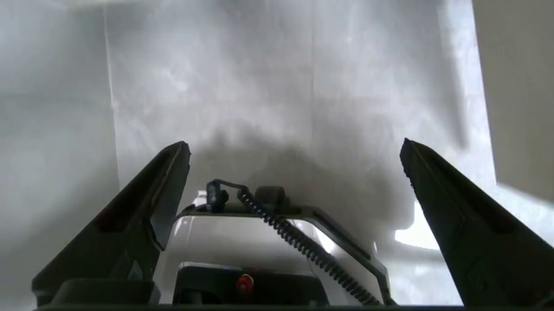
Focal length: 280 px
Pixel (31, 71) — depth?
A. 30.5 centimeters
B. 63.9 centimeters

B

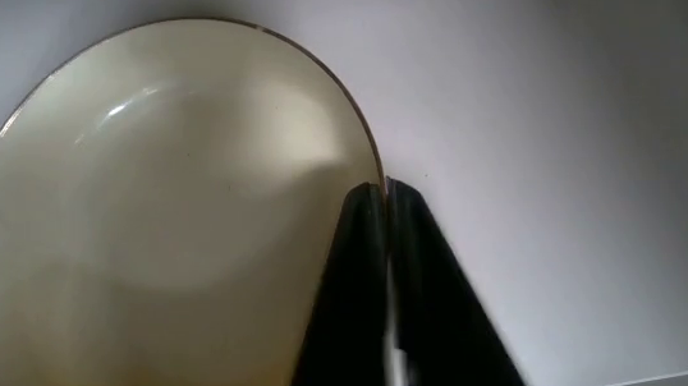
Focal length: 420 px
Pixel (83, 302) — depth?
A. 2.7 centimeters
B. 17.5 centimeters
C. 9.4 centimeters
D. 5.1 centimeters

B

